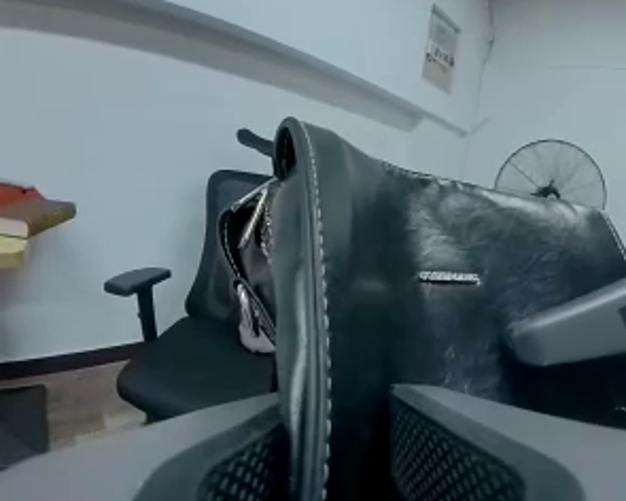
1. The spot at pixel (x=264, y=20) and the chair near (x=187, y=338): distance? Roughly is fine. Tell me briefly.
distance from the spot at pixel (x=264, y=20) to the chair near (x=187, y=338) is roughly 119 cm
